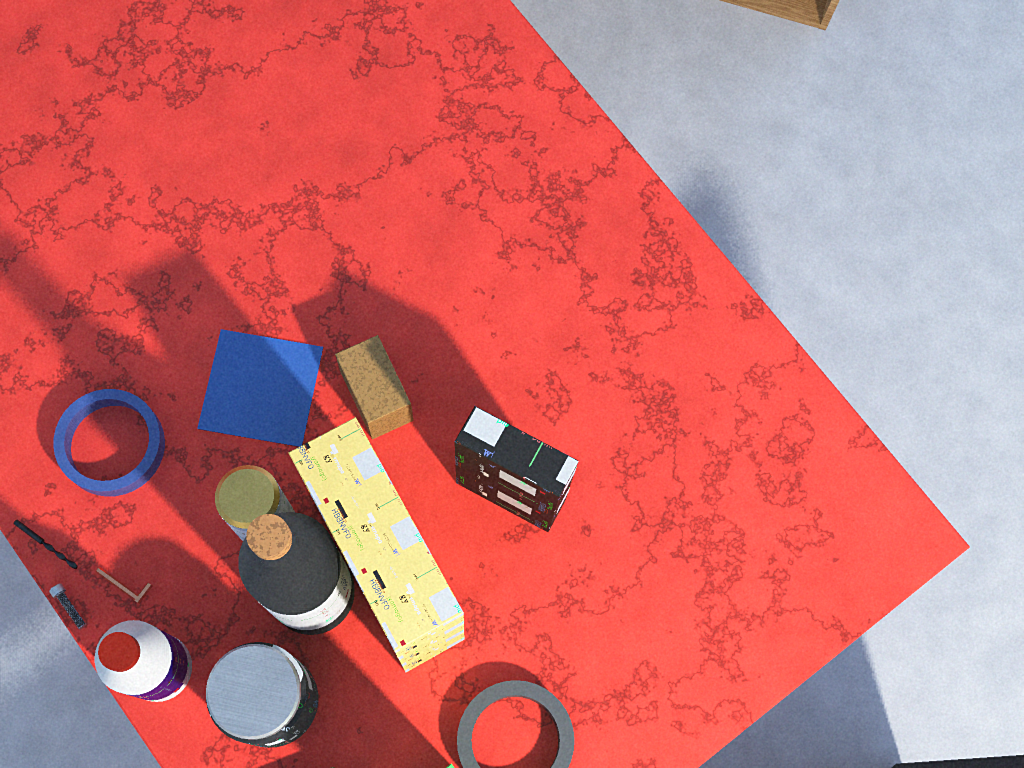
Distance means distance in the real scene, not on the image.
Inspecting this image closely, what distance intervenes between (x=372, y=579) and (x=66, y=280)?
483 millimetres

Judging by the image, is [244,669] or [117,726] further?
[117,726]

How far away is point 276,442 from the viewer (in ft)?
4.408

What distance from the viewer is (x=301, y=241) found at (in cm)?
139.9

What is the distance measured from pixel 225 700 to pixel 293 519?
0.164 metres

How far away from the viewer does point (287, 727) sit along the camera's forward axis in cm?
117.2

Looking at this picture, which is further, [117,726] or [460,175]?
[117,726]

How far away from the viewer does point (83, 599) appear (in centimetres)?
130.2

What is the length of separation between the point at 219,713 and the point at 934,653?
1282 millimetres

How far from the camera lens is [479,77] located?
1.451 meters

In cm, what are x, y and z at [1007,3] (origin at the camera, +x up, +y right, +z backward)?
(62.7, 81.6, -240.4)

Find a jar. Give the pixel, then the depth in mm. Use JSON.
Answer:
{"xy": [261, 695], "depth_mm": 1160}

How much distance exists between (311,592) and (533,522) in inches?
10.69

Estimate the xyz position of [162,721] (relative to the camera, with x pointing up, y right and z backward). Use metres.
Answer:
(-0.295, -0.305, -1.275)

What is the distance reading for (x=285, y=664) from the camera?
1167 millimetres

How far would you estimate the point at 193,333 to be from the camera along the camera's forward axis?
4.499ft

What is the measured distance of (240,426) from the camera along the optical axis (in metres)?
1.346

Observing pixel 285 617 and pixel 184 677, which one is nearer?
pixel 285 617
